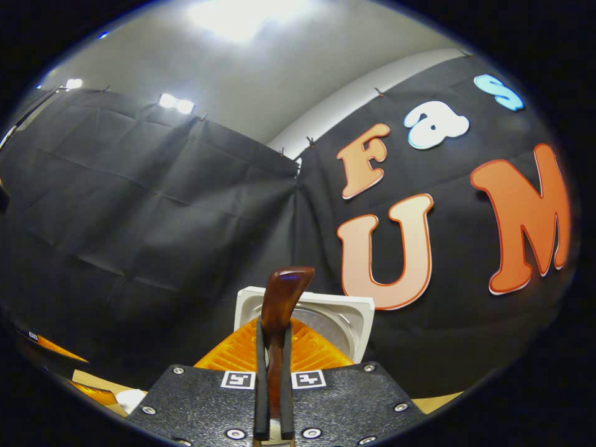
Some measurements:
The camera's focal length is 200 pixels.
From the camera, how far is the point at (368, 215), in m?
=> About 0.572 m.
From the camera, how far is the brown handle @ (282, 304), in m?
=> About 0.101 m.
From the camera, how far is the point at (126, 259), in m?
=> About 0.491 m.
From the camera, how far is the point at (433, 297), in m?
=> About 0.329 m.
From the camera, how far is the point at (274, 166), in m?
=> About 1.091 m.
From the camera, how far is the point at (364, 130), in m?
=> About 0.756 m.
